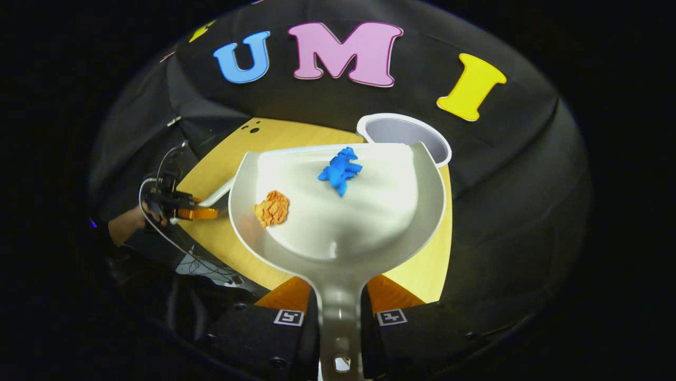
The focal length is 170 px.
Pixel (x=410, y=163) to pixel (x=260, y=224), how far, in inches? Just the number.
7.1
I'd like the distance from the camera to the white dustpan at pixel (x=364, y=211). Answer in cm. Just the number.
16.2
